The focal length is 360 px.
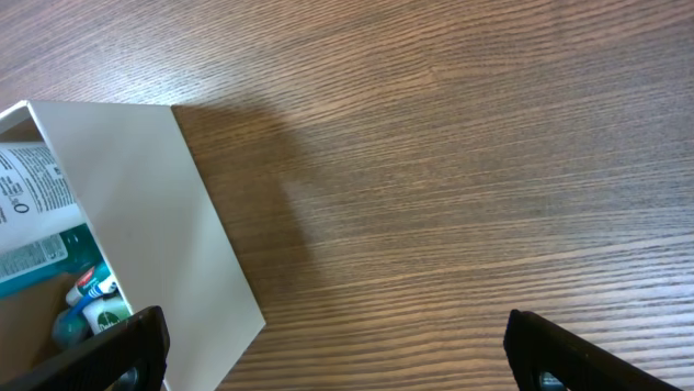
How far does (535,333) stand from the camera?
8.2 centimetres

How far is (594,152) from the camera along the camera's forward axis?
0.695ft

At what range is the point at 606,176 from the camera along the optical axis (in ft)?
0.699

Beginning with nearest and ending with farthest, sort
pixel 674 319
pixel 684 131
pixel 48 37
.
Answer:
pixel 684 131, pixel 674 319, pixel 48 37

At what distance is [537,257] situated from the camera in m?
0.231

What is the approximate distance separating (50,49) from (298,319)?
28.9cm

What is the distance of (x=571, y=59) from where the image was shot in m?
0.204

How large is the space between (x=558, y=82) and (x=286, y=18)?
0.174 metres

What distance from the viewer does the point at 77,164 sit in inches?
6.98

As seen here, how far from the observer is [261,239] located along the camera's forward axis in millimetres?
272

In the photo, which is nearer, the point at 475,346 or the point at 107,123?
the point at 107,123

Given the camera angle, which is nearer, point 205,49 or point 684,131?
point 684,131

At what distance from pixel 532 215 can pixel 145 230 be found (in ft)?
0.773

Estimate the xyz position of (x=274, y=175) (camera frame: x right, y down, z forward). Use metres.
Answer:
(-0.053, -0.015, 0.259)

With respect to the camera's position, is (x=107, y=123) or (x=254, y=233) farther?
(x=254, y=233)

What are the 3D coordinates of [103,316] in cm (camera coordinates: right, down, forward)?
(-19.6, 9.8, 28.3)

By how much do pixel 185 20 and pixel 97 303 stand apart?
23.3 cm

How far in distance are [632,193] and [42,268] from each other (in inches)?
15.26

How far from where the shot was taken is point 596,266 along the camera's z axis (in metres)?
0.225

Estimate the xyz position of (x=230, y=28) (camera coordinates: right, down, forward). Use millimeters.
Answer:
(-80, -115, 243)

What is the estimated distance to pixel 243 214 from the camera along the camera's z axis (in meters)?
0.271

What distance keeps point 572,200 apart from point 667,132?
0.198ft

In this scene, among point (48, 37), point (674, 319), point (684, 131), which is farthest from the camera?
point (48, 37)
